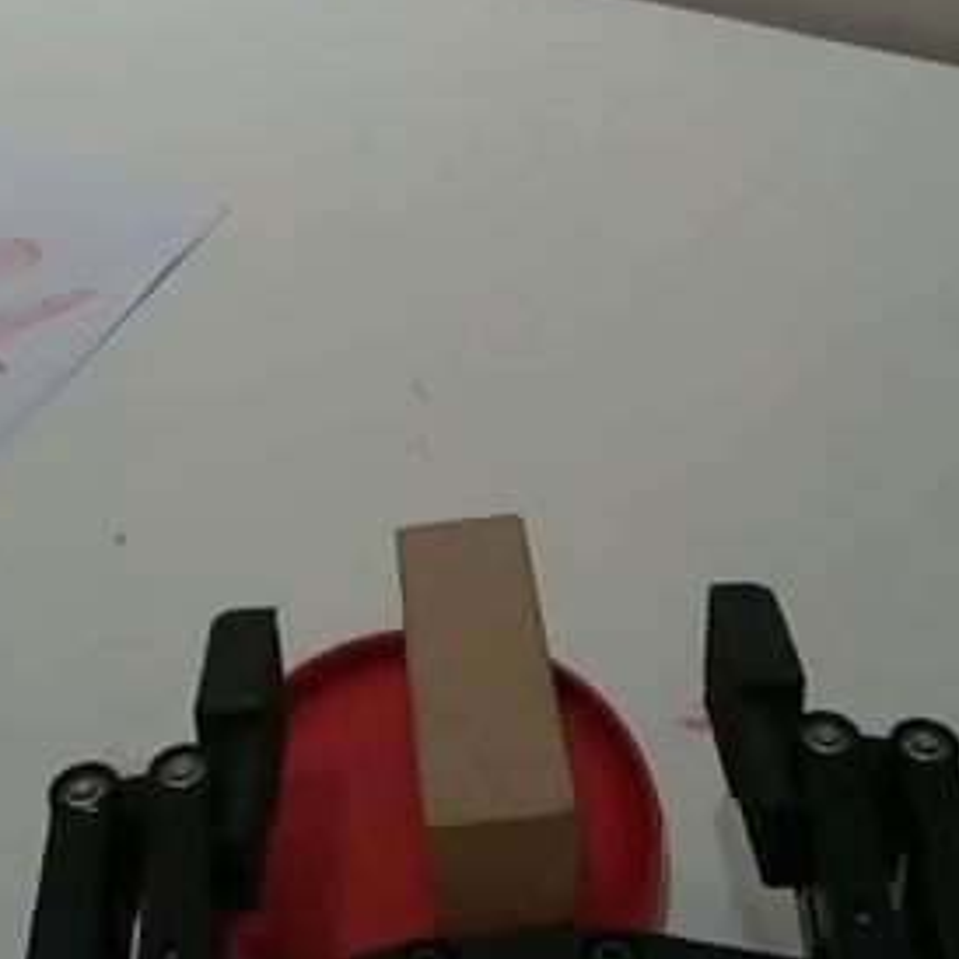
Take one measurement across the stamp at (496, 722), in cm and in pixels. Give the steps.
True size ≈ 1.6 cm
Opposite edges: (416, 733), (558, 715)
Size in the image = √((558 - 416)² + (733 - 715)²) = 143 px
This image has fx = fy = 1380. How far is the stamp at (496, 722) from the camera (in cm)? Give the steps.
Depth = focal length · true size / size in the image = 1380 · 1.6 / 143 = 15.4 cm
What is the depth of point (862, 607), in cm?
23.7
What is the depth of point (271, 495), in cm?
25.5
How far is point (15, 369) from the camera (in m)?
0.28
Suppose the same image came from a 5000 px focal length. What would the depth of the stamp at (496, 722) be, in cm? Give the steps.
Depth = focal length · true size / size in the image = 5000 · 1.6 / 143 = 55.9 cm
